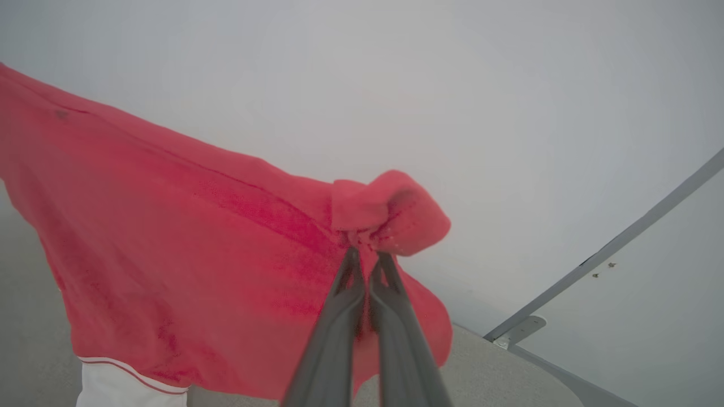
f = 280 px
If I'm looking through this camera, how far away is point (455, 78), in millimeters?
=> ~376 millimeters
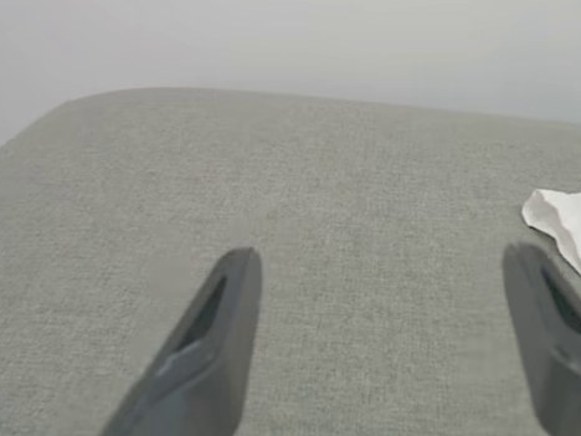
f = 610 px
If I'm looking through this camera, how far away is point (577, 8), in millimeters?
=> ~537 millimeters
